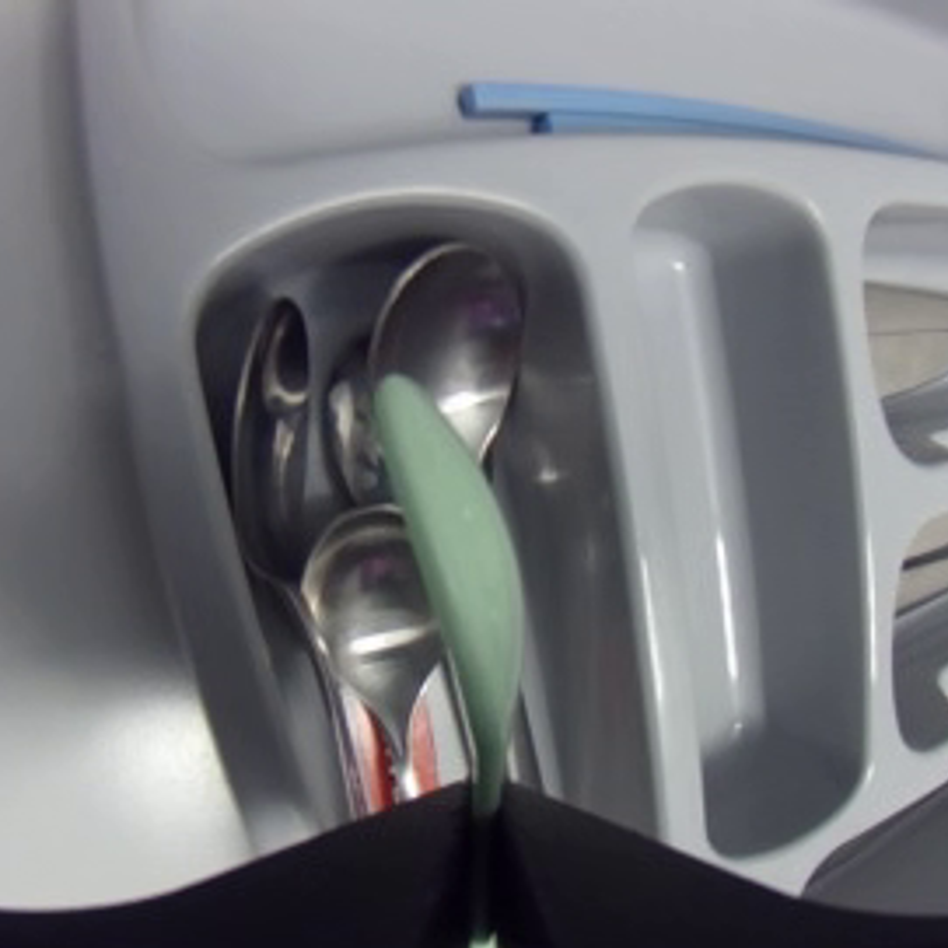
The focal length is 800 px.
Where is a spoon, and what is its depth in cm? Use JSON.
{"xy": [449, 320], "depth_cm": 11.4}
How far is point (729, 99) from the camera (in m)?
0.16
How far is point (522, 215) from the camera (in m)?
0.11
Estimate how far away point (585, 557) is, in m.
0.13
